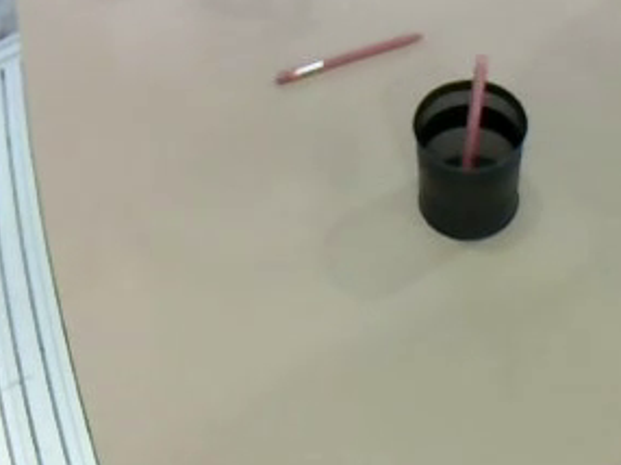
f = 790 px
What distance separates the spot at pixel x=216, y=79 from the camera? Report lengths in m.

I'd estimate 0.75 metres.

please estimate depth for the spot at pixel x=305, y=40
Report lengths in m.

The camera is 0.76 metres from the spot at pixel x=305, y=40.

Could you estimate how far the spot at pixel x=400, y=216 is from the camera? Report lengths in m.

Roughly 0.64 metres from the viewpoint.

I want to know how far the spot at pixel x=533, y=374 is from the camera. Report lengths in m.

Somewhere near 0.55 metres.

Say the depth of the spot at pixel x=552, y=218. Report lengths in m.

The depth is 0.61 metres.

